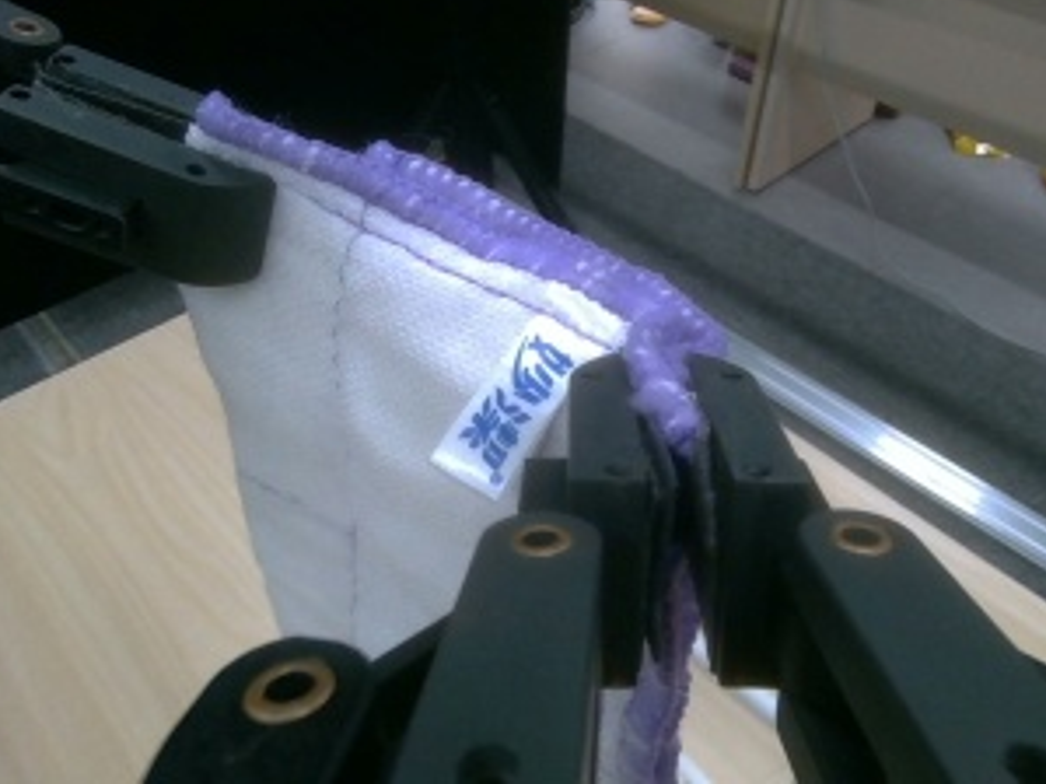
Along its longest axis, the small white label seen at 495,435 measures 2.5 centimeters.
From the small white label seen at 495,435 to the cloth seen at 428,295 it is 2.5 centimeters.
